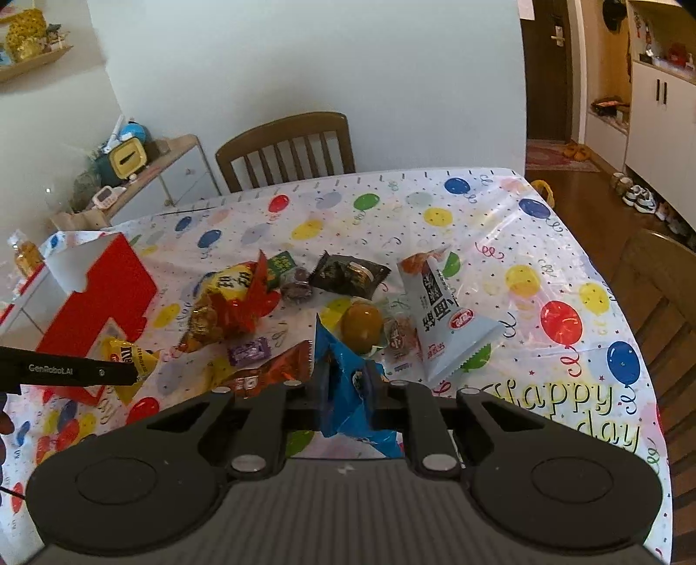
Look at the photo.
Report the depth value at point (377, 316). In inches, please. Roughly is fine. Answer in JSON.
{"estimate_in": 11}
Report the depth value at point (540, 124). In inches, please. Roughly is fine. Answer in JSON.
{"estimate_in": 85}
Report the depth value at the worktop at (566, 261). In inches, please. Roughly is fine. Answer in JSON.
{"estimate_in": 12}
Report the depth value at the blue packet at (348, 391). In inches, please. Roughly is fine. Answer in JSON.
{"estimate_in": 5}
Report the depth value at point (128, 98). In inches, please. Roughly is fine. Answer in JSON.
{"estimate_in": 39}
